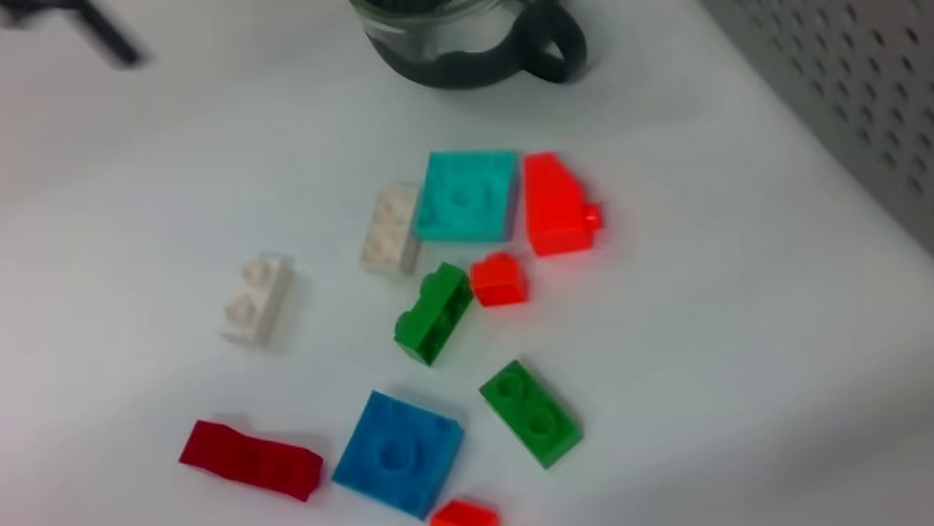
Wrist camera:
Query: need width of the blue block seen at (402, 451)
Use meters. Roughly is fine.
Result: I'd estimate 0.03 m.
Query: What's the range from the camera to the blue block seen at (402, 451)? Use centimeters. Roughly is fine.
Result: It's roughly 31 cm from the lens.
